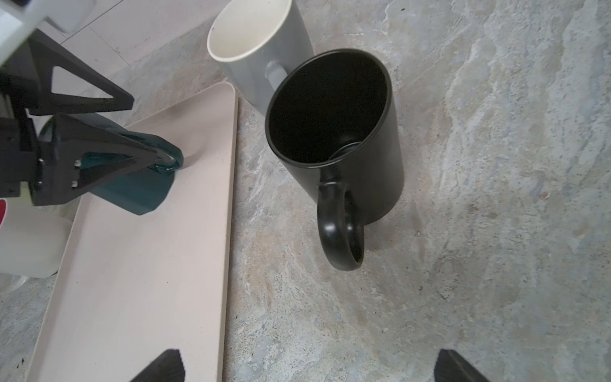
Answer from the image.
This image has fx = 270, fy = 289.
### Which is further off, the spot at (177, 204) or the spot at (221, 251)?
the spot at (177, 204)

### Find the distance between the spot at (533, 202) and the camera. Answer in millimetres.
186 millimeters

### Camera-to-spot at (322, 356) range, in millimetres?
198 millimeters

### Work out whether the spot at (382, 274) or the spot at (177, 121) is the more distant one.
the spot at (177, 121)

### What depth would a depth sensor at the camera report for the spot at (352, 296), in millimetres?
208 millimeters

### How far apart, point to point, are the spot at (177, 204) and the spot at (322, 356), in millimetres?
240 millimeters

